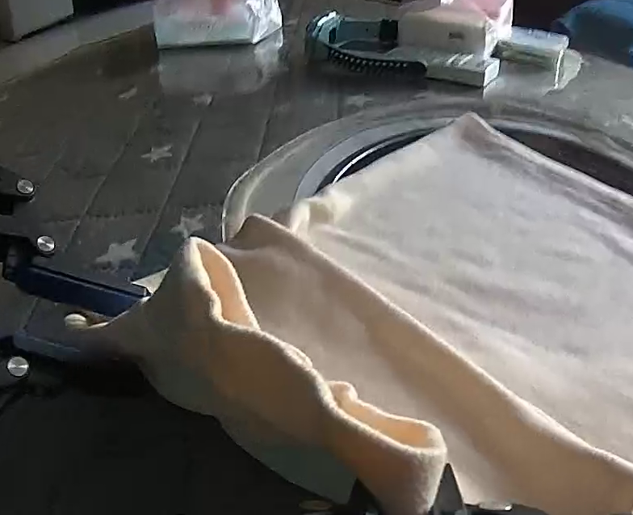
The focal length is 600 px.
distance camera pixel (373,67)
20.7 in.
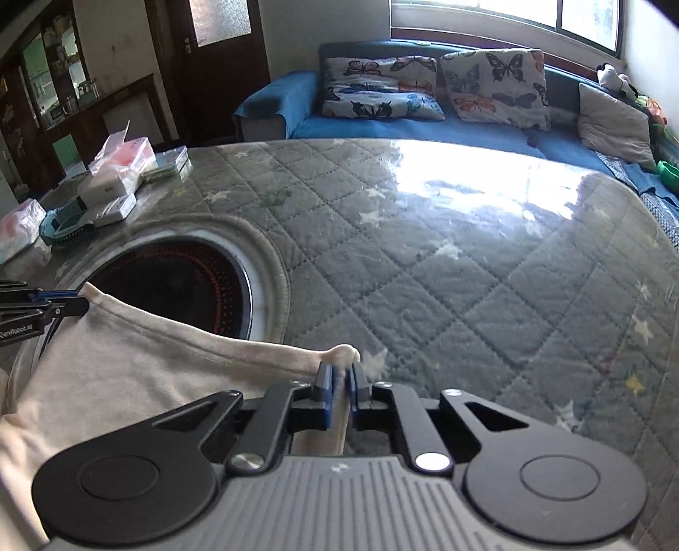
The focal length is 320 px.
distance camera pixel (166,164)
15.1 in.
